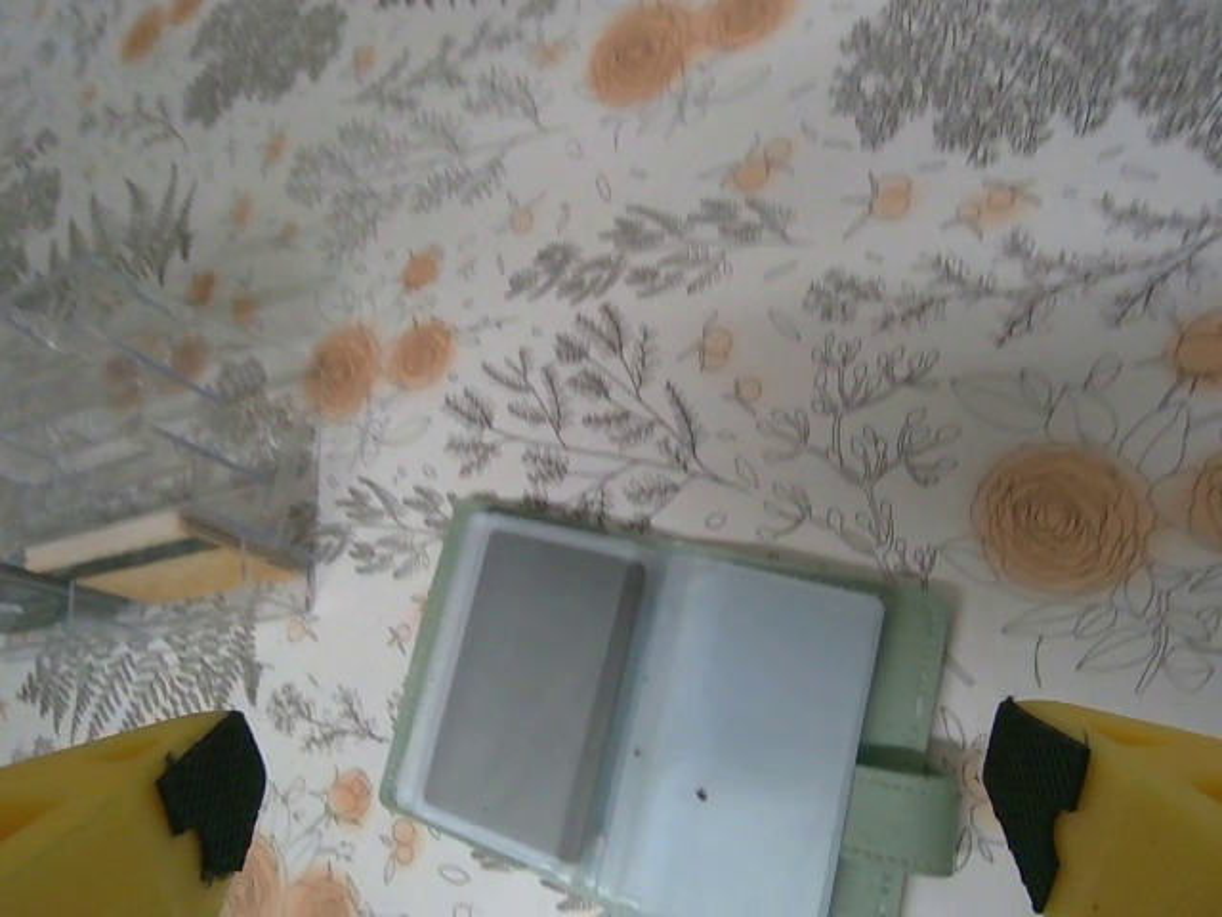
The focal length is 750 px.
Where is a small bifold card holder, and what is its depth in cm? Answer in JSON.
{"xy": [680, 726], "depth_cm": 20.4}
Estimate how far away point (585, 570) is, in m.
0.224
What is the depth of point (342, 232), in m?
0.329
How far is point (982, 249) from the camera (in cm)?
21.0
